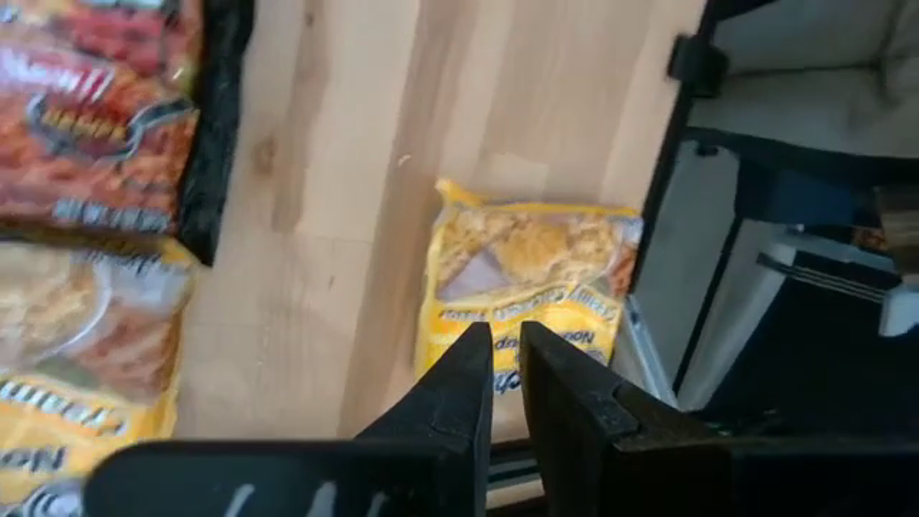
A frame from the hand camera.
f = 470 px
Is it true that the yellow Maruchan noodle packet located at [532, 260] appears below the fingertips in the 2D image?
no
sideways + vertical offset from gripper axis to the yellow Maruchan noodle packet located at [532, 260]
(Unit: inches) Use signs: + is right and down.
[0.9, 0.9]
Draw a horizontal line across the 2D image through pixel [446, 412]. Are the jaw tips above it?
yes
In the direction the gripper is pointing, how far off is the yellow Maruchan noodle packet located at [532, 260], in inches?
4.8
